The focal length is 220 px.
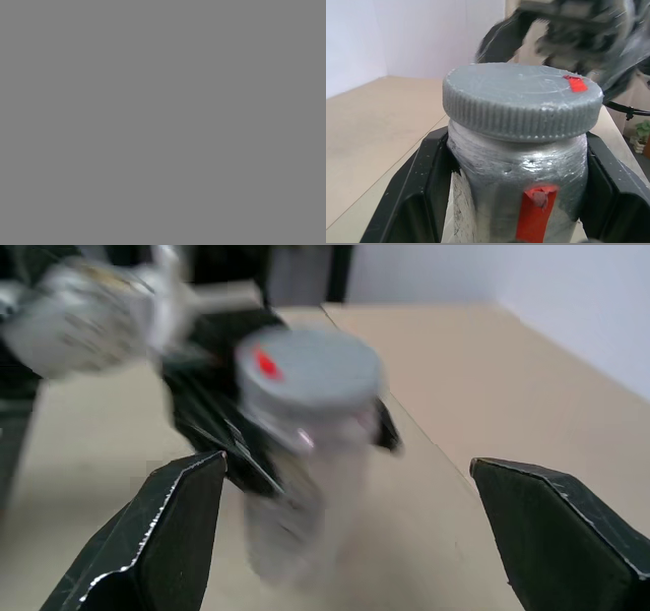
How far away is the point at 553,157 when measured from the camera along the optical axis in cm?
6.1

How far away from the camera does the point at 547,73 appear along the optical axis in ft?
0.26

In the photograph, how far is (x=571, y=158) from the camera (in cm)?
6.3

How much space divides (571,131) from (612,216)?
0.096ft

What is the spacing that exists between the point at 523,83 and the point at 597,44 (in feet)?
0.27

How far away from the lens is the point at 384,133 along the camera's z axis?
0.41 m

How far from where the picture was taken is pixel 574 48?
0.433 feet

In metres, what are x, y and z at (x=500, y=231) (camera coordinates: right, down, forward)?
(0.004, 0.037, 0.073)

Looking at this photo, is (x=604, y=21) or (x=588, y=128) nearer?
(x=588, y=128)

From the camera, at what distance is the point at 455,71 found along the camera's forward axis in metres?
0.08

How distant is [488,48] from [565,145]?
0.08m

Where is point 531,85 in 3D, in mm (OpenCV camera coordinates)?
(14, -11, 69)

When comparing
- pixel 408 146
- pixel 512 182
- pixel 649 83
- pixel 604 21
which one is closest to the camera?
pixel 512 182

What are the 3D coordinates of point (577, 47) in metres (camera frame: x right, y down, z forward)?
(0.054, -0.045, 0.131)

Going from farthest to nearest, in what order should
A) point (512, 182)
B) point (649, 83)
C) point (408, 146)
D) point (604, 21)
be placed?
point (408, 146) → point (649, 83) → point (604, 21) → point (512, 182)

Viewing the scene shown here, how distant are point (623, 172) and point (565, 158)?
19 millimetres

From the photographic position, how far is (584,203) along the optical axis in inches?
2.93

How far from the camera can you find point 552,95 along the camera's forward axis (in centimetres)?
6.3

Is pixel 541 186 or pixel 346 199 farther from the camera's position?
pixel 346 199

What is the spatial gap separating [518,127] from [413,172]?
3.5 centimetres

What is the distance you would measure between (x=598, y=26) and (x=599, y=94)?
2.98 inches

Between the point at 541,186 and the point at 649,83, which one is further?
the point at 649,83

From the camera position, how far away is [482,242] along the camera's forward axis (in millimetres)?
80
